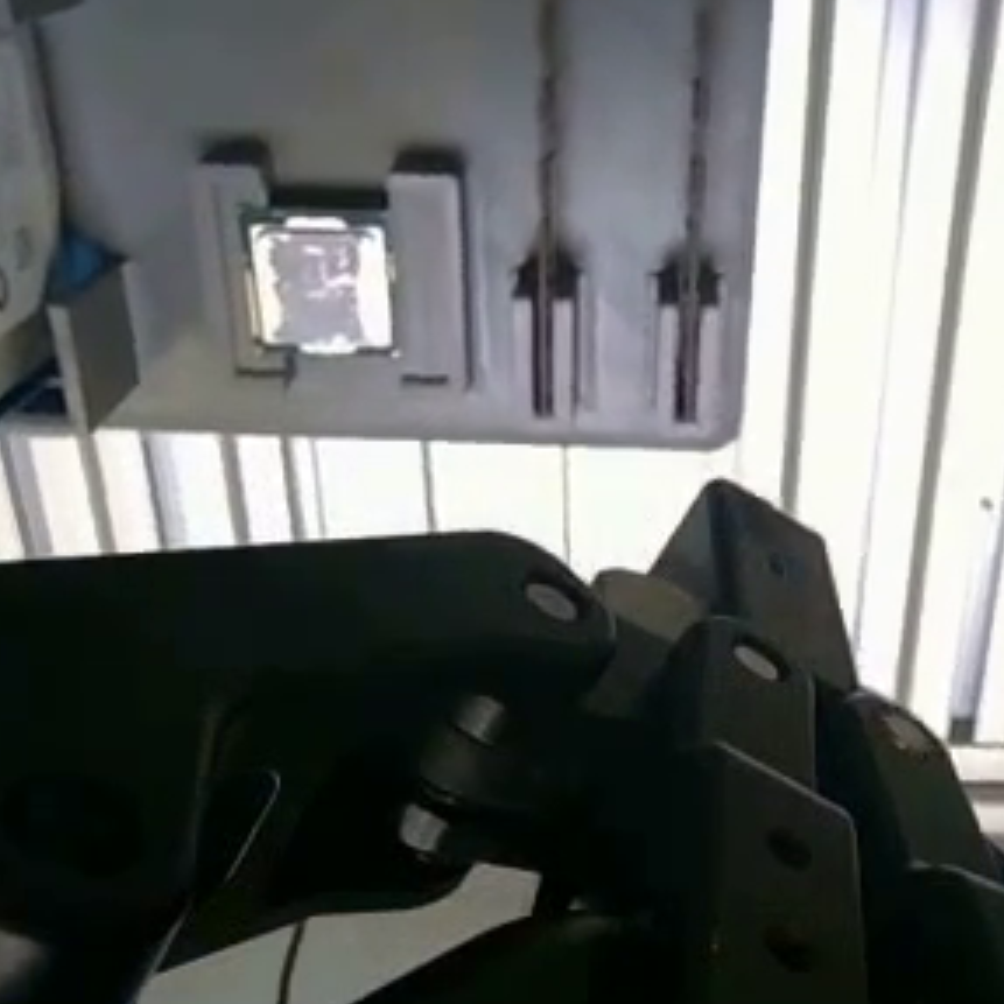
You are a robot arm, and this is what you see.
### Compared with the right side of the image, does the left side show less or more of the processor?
More.

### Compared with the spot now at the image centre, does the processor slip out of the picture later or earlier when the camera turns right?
Earlier.

